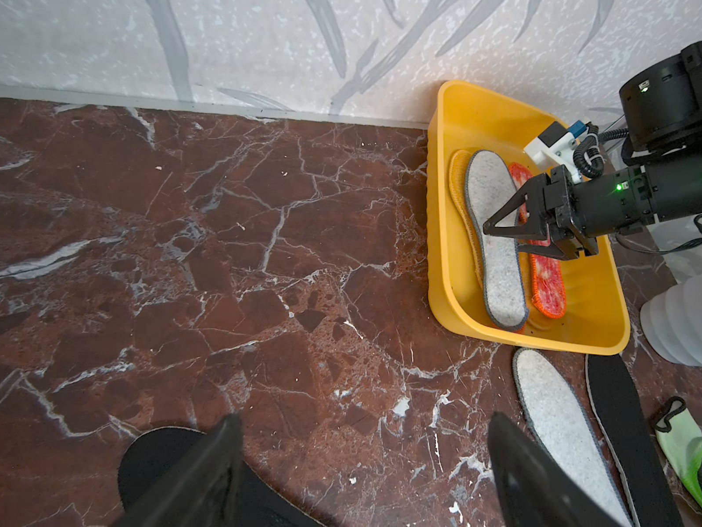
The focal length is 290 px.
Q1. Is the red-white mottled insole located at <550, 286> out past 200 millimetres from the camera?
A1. yep

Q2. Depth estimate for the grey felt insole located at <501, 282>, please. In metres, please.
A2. About 0.363 metres from the camera.

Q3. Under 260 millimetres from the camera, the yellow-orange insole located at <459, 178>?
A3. nope

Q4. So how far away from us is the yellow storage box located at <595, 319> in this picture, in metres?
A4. About 0.364 metres from the camera.

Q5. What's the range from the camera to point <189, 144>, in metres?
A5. Roughly 0.368 metres.

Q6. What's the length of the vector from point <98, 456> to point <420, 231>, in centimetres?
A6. They're about 38.0 centimetres apart.

